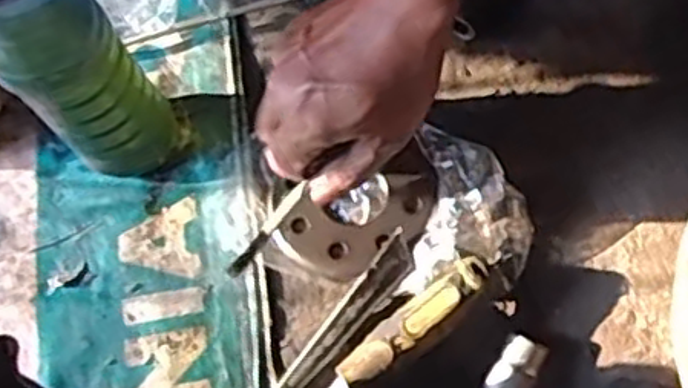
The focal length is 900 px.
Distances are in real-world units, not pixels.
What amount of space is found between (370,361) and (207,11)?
26.1cm

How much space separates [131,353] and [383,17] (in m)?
0.261

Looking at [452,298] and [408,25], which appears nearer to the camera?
[408,25]

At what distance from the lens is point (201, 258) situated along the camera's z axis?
0.587m

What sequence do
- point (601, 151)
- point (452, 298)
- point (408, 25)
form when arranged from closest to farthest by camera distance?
point (408, 25) < point (452, 298) < point (601, 151)

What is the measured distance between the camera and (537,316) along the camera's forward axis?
55.6cm

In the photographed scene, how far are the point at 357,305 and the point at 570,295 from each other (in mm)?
132

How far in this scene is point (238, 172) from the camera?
594 mm

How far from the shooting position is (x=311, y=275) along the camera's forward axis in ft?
1.891

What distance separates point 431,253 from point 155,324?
0.172m

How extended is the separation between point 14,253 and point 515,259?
0.310m

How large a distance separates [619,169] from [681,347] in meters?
0.125

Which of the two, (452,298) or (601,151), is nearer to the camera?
(452,298)

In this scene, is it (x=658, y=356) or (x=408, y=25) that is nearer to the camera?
(x=408, y=25)

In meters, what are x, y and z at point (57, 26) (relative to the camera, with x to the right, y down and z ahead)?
(-0.139, -0.083, 0.480)

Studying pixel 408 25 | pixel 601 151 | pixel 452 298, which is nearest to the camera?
pixel 408 25

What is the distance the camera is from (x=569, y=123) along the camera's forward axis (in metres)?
0.588

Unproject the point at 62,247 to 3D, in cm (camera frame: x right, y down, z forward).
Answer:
(-17.1, 3.3, 60.3)

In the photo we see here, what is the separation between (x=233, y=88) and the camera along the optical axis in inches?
24.59

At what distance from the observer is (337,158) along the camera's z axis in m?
0.508

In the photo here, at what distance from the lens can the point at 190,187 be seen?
605 millimetres

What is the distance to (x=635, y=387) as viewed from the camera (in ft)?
1.716

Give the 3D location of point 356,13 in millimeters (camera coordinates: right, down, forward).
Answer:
(7, -95, 477)
